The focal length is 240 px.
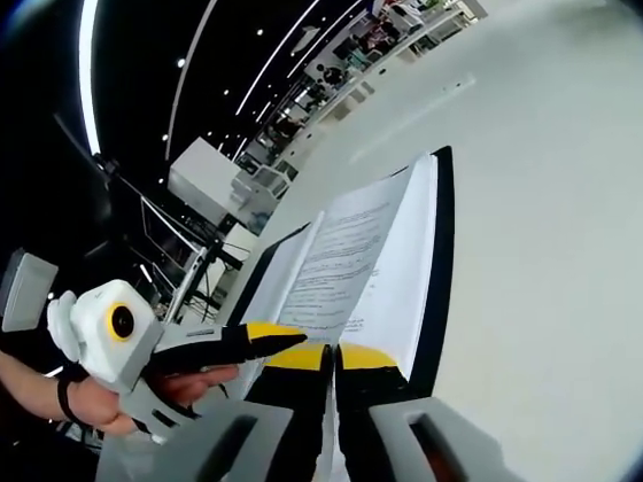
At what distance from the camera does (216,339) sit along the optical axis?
0.557 ft

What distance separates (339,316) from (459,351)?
104mm

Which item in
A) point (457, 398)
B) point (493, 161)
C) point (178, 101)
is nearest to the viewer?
point (457, 398)

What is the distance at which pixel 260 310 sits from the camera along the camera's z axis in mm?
354

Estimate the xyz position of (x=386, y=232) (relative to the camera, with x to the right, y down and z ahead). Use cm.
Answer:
(5.8, -0.8, 21.1)

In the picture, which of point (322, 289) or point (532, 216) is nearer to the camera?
point (532, 216)

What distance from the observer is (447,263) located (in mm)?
143

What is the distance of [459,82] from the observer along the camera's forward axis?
283 mm

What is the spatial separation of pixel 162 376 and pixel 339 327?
0.161 m

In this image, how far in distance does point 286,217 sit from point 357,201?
35.7 centimetres

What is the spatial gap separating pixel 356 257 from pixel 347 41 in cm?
609.1

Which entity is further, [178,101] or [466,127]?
[178,101]

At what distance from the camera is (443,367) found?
0.103 metres

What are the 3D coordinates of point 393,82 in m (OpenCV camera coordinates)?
(0.248, -0.558, 0.692)

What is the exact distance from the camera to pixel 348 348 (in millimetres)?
102

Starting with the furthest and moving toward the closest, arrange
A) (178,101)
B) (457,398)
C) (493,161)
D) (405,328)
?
(178,101)
(493,161)
(405,328)
(457,398)

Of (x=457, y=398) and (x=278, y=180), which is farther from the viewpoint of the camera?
(x=278, y=180)

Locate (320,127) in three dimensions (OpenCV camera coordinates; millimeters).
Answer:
(-11, -1297, 2575)

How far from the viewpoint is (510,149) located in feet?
0.463

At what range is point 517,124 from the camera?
0.470ft

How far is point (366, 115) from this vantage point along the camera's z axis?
0.650m

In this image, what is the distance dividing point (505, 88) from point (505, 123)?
8.1 cm

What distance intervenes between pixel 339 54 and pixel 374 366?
6149 millimetres
